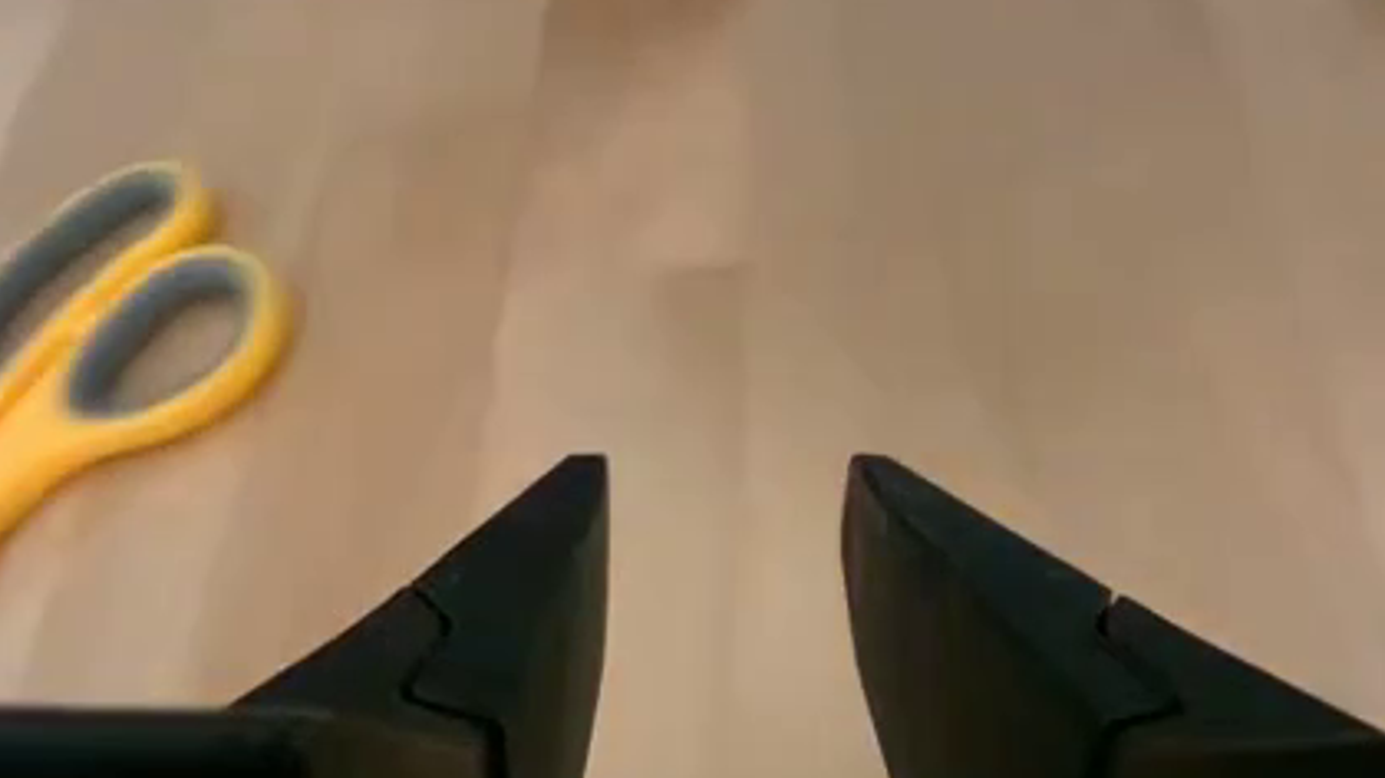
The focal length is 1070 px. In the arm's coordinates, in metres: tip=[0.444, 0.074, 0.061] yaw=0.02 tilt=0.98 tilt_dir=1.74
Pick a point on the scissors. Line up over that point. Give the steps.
Scissors: at (18, 410)
Going straight down, the gripper lands at: (794, 684)
Offset right in the image ~ -0.146 m
Offset up in the image ~ 0.058 m
Image right, in the arm's axes = (cos(yaw), sin(yaw)) = (cos(0.02), sin(0.02)) = (1.000, 0.020)
Image up, in the arm's axes = (-sin(yaw), cos(yaw)) = (-0.020, 1.000)
Move = offset right * image right + offset up * image up = -0.146 * (1.000, 0.020) + 0.058 * (-0.020, 1.000) = (-0.147, 0.055) m
New position = tip + move = (0.444, 0.074) + (-0.147, 0.055) = (0.297, 0.129) m
Length of the move = sqrt((-0.147)**2 + 0.055**2) = 0.157 m
Lined up before the move (within 0.02 m)? 0.157 >= 0.02, so no
